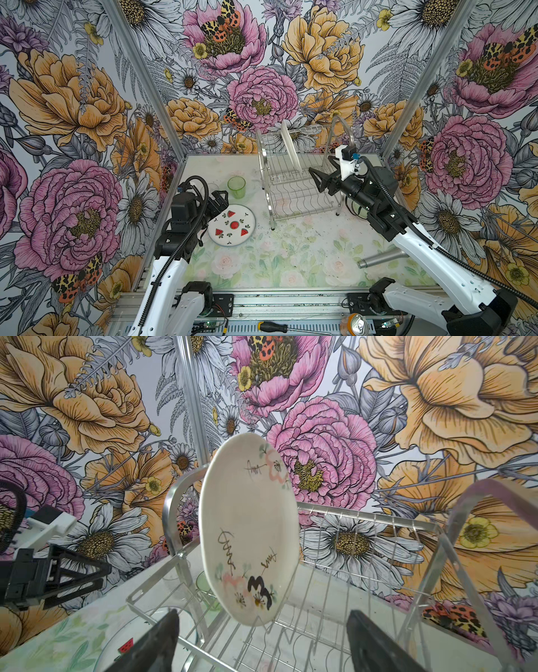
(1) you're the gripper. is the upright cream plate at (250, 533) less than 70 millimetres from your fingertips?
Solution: no
